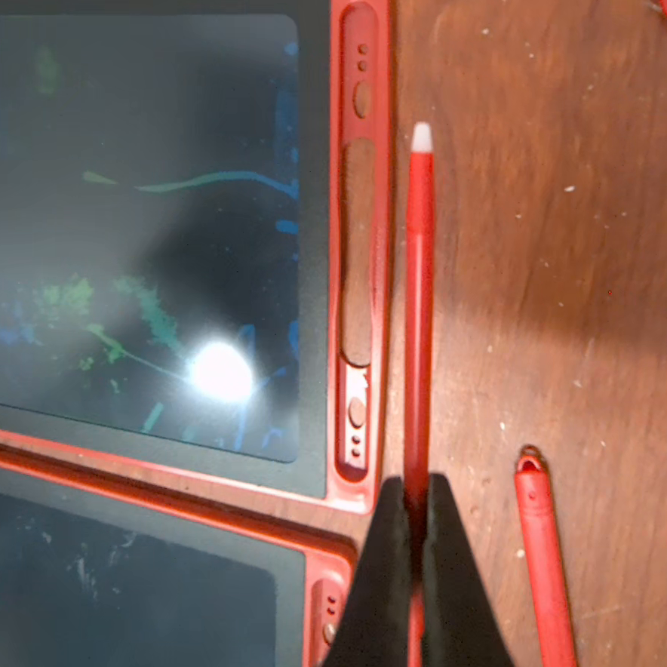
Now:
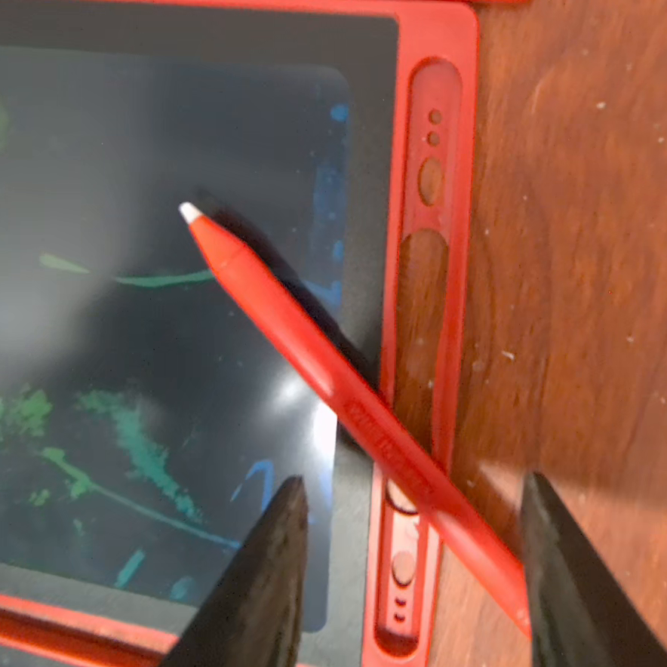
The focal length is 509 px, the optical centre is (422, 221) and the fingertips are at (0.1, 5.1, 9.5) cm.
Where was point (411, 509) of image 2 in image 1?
[360, 363]
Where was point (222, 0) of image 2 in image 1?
out of view
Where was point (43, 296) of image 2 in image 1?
[87, 205]
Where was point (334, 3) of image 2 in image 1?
out of view
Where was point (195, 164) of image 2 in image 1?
[193, 96]
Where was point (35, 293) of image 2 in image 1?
[82, 204]
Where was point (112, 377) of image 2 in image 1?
[137, 265]
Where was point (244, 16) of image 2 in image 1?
out of view
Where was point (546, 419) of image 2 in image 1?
[459, 284]
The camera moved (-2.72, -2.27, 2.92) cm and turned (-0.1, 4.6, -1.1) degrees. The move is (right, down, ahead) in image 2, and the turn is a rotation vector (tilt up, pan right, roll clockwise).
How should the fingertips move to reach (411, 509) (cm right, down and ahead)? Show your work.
Match in image 1: (360, 363)
Lens distortion: small
With the camera's turn undone = (360, 363) rotated by (0.1, -4.6, 1.1) degrees = (315, 362)
Parallax in y = 362 - 509 = -147 px
Pixels from centre = 362 - 221 = 141 px
Depth = (focal length * move down - pixels from centre * move ahead) / parallax = (509 * (-2.27) - 141 * 2.92) / (-147) = (-1155.43 - 411.72) / (-147) = -1567.15 / (-147) = 10.7 cm
Right of the camera ~ -0.2 cm
Down from the camera ~ 5.7 cm
From the fingertips = (right, down, depth) - fingertips = (-0.2, 5.7, 10.7) - (0.1, 5.1, 9.5) = (-0.3, 0.6, 1.2) cm
Is that point where the fingertips would close? maybe
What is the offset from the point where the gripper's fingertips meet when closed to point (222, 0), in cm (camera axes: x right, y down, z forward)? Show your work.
Match in image 1: out of view, so can't triangulate
Depth ~ 10.0 cm
Right of the camera ~ -3.9 cm
Down from the camera ~ -4.1 cm
From the fingertips = (right, down, depth) - fingertips = (-3.9, -4.1, 10.0) - (0.1, 5.1, 9.5) = (-4.0, -9.2, 0.5) cm
Is that point where the fingertips would close? no
